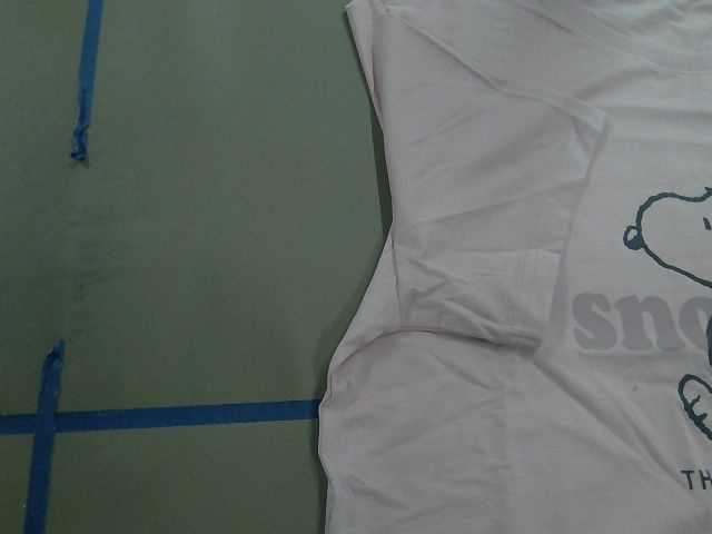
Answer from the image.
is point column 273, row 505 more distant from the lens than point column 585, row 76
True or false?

False

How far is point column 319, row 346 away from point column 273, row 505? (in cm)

8.4 cm

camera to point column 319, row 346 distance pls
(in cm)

28.9 cm

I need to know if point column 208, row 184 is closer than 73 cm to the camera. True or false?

True

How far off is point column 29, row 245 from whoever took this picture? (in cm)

28.9 cm

